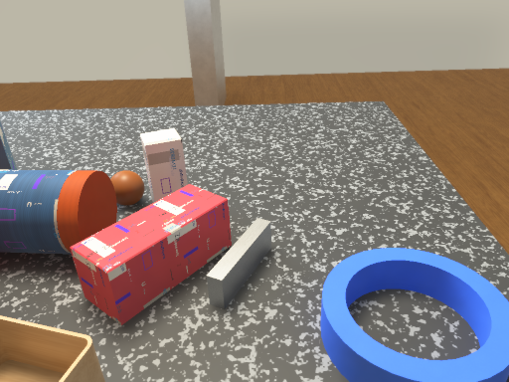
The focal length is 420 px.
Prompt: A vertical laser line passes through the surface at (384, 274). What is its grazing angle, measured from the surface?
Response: 0°

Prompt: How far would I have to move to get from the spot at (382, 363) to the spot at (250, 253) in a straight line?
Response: 11 cm

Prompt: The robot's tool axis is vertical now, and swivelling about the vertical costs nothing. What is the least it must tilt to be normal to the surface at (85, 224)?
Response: 90°

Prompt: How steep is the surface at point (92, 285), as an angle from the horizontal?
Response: 90°

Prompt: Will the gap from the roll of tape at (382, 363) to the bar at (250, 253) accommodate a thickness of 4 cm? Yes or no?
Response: yes

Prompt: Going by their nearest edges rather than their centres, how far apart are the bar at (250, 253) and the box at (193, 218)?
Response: 2 cm

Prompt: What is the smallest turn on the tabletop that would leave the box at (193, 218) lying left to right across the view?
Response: 51°

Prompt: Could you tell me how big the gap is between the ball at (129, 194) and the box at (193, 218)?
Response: 7 cm

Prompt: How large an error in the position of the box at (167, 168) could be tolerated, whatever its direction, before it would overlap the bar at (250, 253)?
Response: 9 cm

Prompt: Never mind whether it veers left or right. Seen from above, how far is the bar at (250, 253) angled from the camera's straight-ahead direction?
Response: 28°

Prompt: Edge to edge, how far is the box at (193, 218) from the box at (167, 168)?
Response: 4 cm

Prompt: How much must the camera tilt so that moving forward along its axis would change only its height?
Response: 61°

